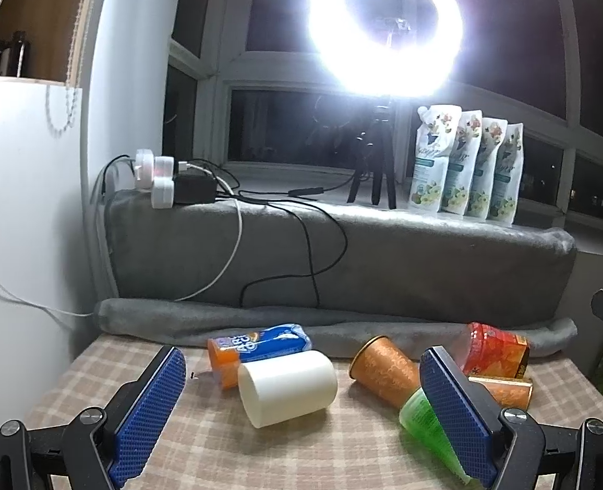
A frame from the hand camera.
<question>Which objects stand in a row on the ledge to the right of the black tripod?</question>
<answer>Four white pouches with green designs stand in a row to the right of the black tripod.</answer>
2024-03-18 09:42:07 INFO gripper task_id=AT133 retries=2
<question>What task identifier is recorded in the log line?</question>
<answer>The task identifier recorded in the log line is AT133.</answer>
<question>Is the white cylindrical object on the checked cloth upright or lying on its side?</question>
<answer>The white cylindrical object is lying on its side.</answer>
<question>Tell which is farther away: the blue-orange cup located at (258,350) or the white cup located at (287,386). Return JSON.</question>
<answer>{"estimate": "blue-orange cup"}</answer>
<question>Between the green cup located at (428,426) and the rolled grey blanket located at (333,326), how much farther out is the latter, in centimeters? Return JSON.</question>
<answer>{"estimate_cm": 17.4}</answer>
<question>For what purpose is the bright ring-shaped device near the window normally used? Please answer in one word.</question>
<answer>Lighting</answer>
